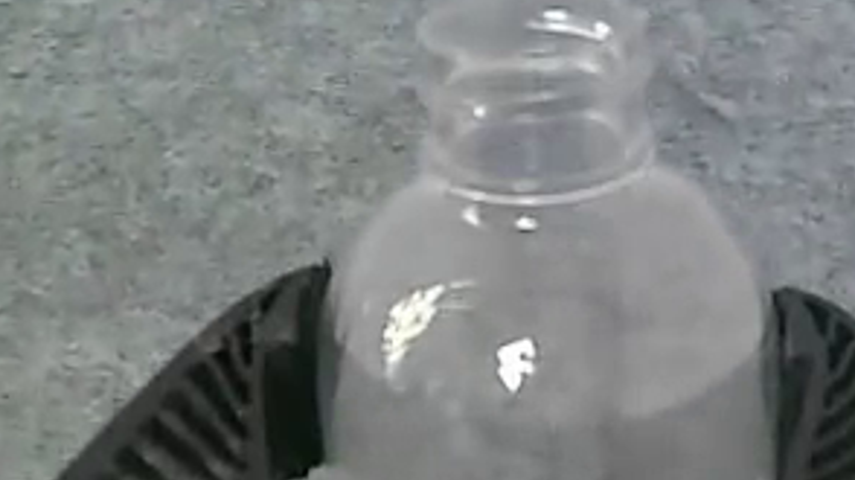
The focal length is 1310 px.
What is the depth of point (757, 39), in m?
0.33
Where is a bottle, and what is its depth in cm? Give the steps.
Pixel: (551, 356)
Edges: (324, 365), (769, 365)
Size in the image = 769 − 324 = 445 px
True size ≈ 4.1 cm
Distance from the camera = focal length × true size / size in the image = 1310 × 4.1 / 445 = 12.1 cm
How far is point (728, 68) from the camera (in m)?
0.32
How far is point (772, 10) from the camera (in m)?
0.34
